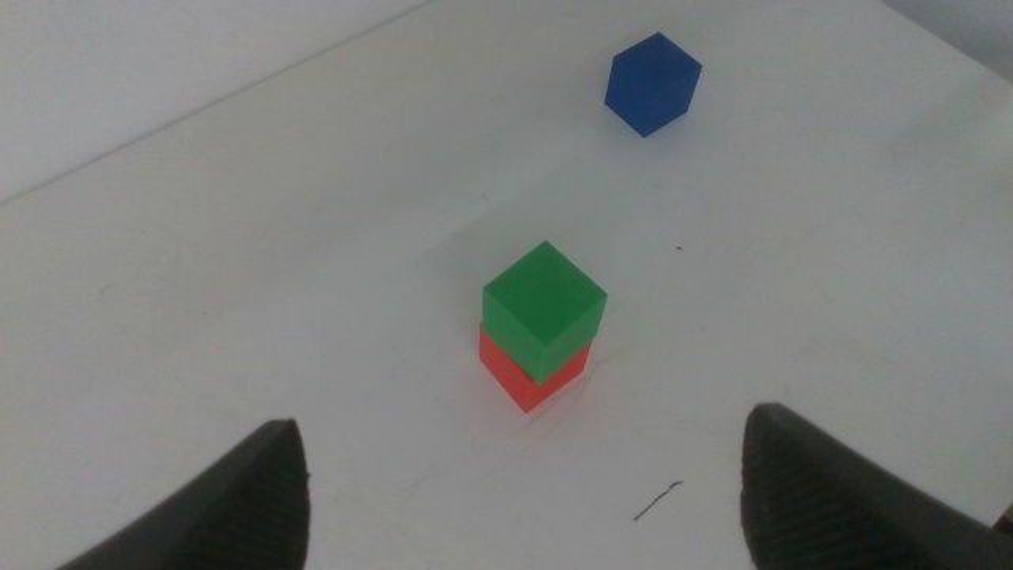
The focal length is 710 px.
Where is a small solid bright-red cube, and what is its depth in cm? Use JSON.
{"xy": [529, 393], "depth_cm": 44.2}
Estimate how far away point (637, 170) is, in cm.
58.9
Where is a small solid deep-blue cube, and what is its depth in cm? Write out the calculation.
Location: (656, 72)
Endpoints: (616, 56), (686, 111)
Size in the image = √((686 − 616)² + (111 − 56)²) = 89 px
Actual size ≈ 7.7 cm
Depth = focal length × actual size ÷ size in the image = 710 × 7.7 ÷ 89 = 61.4 cm
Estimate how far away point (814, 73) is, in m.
0.647
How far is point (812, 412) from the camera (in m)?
0.473
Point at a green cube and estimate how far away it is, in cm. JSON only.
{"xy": [543, 300], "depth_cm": 38.6}
